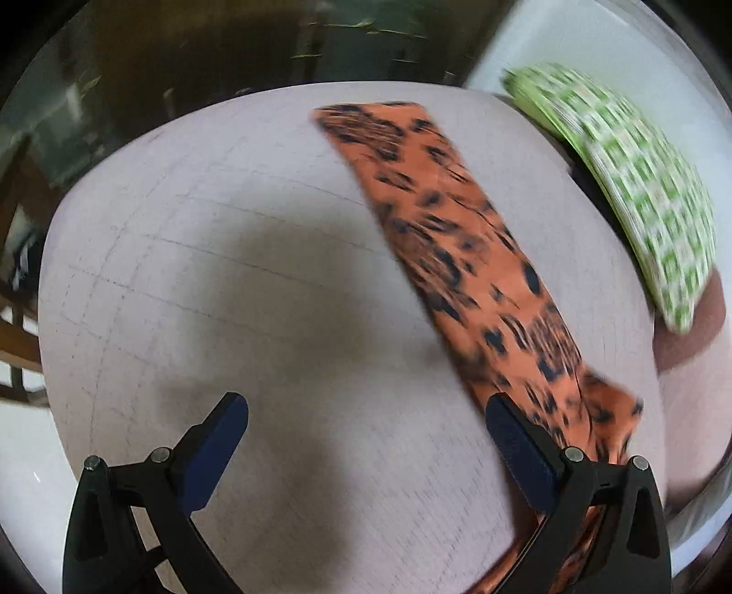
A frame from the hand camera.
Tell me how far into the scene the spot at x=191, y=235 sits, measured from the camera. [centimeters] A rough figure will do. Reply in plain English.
Looking through the camera, the spot at x=191, y=235 is about 14 centimeters away.
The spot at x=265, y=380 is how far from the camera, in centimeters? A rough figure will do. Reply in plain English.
The z-distance from the camera to the spot at x=265, y=380 is 13 centimeters.
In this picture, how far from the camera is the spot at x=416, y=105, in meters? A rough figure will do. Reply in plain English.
From where the picture was taken, the spot at x=416, y=105 is about 0.22 meters away.
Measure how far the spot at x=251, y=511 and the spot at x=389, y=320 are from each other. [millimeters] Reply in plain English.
The estimated distance from the spot at x=389, y=320 to the spot at x=251, y=511 is 126 millimeters.
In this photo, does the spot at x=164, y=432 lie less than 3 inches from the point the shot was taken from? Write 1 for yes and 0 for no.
0
